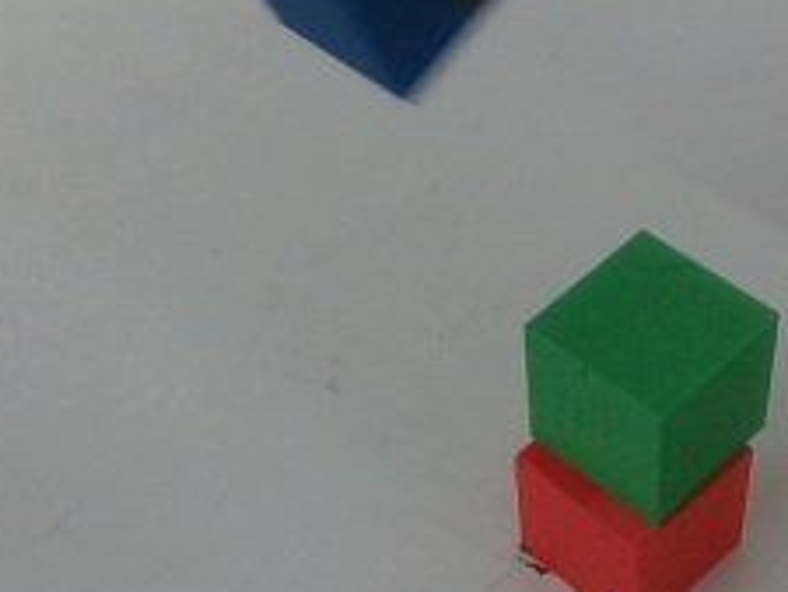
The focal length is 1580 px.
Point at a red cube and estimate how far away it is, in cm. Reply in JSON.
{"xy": [628, 558], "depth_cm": 45.1}
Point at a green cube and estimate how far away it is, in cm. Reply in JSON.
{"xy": [649, 341], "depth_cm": 41.3}
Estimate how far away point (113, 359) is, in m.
0.564
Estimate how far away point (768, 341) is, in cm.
42.1
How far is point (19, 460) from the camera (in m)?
0.540
